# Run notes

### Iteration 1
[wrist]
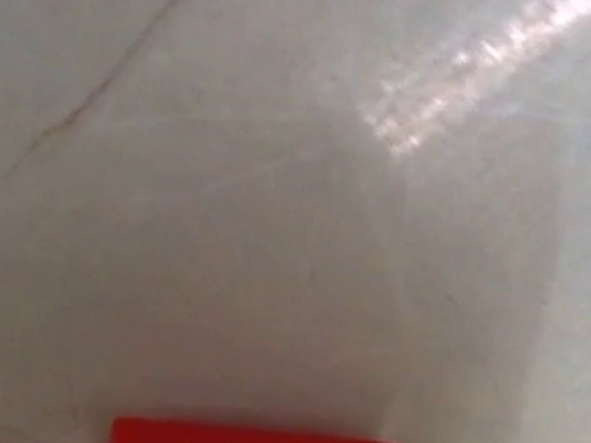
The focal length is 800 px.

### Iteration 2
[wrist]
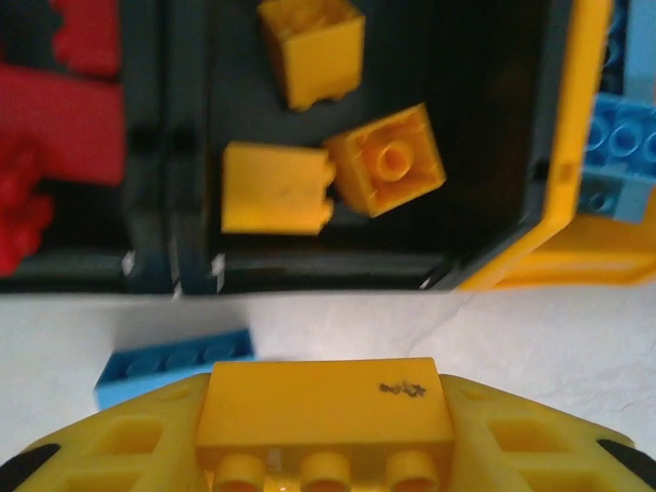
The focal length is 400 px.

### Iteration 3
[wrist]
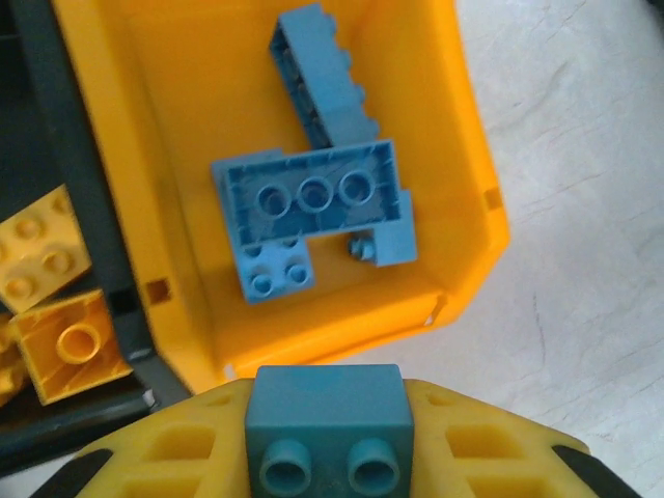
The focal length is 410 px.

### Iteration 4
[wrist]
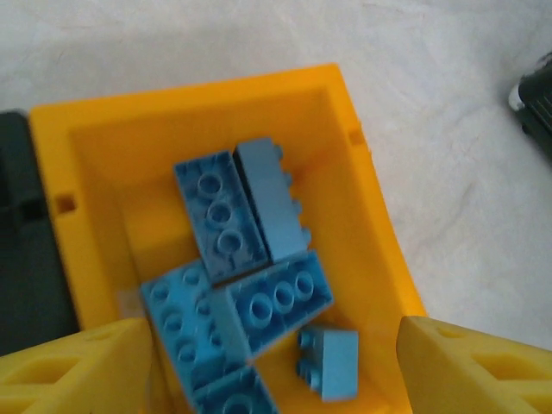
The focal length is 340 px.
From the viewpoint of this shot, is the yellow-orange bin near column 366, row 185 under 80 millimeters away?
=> No
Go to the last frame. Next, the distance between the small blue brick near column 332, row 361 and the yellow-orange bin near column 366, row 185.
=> ~90 millimeters
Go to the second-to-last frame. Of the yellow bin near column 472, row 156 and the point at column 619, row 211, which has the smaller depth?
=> The yellow bin near column 472, row 156
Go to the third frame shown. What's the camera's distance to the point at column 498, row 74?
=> ~229 millimeters
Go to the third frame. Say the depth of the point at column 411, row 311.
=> ~174 millimeters
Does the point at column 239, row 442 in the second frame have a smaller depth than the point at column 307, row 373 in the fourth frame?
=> Yes
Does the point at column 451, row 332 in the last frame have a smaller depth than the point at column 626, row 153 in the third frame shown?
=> Yes
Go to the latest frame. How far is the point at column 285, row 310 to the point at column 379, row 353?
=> ~52 millimeters
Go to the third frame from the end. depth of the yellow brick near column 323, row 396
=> ~77 millimeters
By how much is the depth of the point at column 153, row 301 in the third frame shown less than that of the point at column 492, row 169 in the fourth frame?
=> 144 millimeters
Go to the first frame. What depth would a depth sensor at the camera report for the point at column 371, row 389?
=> ~89 millimeters
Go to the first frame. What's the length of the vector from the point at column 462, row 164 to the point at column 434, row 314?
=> ~17 millimeters
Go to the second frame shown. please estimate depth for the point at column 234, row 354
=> ~180 millimeters
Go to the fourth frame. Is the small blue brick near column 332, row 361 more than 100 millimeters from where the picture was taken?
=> Yes
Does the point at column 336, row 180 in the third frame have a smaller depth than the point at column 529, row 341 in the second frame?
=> Yes
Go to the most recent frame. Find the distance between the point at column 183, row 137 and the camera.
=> ~150 millimeters
